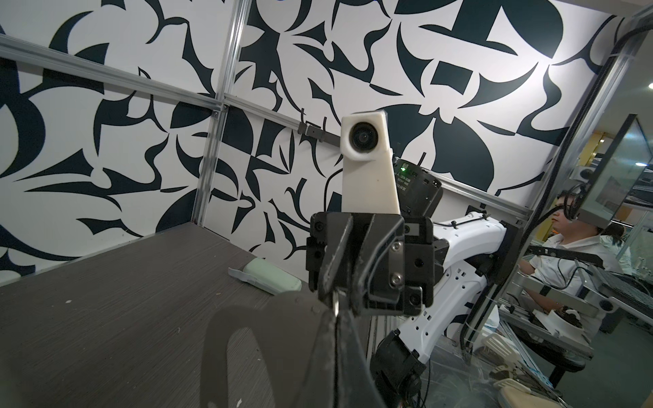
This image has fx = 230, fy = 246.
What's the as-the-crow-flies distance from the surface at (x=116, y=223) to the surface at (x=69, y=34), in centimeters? Approx. 41.8 centimeters.
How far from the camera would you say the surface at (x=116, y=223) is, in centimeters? Approx. 62.7 centimeters.
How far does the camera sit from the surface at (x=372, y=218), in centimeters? Approx. 15.6 centimeters.
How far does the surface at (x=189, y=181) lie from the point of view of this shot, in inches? Approx. 32.2 inches.
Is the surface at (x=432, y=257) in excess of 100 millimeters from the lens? Yes.
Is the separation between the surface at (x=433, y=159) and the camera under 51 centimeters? No.
